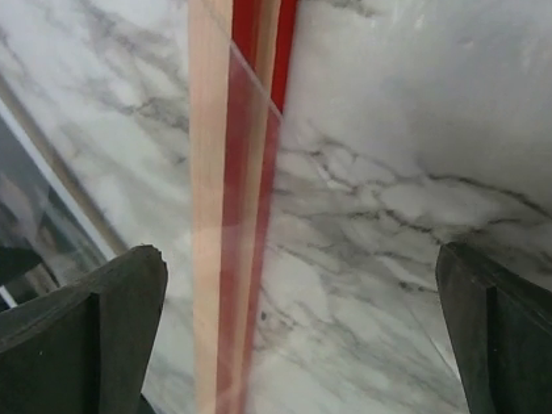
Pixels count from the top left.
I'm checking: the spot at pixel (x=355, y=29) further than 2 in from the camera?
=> yes
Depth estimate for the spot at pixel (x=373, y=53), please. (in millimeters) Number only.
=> 129
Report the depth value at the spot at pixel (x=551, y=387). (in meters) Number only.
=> 0.074
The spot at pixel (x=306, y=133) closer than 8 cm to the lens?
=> no
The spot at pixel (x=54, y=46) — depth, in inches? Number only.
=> 9.1
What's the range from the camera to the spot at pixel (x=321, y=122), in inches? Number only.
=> 6.1
